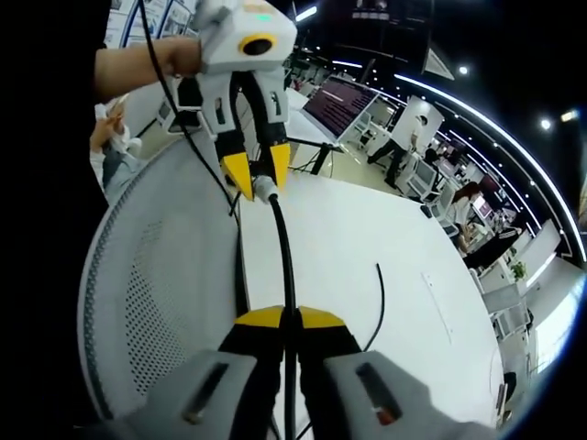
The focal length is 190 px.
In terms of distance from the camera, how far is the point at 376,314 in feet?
1.22

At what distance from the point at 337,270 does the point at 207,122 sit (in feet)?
1.29

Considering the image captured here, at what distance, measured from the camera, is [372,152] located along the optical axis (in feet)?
13.41

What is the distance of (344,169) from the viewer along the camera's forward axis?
3.02m

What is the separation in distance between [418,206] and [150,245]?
48.85 inches

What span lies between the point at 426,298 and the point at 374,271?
229mm

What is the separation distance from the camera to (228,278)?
308 millimetres

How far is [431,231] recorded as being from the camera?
83.1 cm

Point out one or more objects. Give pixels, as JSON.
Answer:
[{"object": "black cable", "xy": [282, 248]}]

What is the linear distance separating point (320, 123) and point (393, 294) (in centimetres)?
63.4

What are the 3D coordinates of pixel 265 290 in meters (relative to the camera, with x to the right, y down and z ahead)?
(-0.050, 0.123, 0.333)

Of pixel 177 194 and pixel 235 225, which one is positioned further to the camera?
pixel 235 225

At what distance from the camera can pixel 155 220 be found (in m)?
0.14

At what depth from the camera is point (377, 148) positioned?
12.886 feet

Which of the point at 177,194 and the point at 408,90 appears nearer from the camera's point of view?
the point at 177,194

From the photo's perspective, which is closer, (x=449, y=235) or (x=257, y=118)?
(x=257, y=118)

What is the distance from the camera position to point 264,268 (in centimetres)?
36.6

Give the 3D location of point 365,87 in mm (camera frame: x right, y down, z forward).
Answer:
(255, -475, 525)
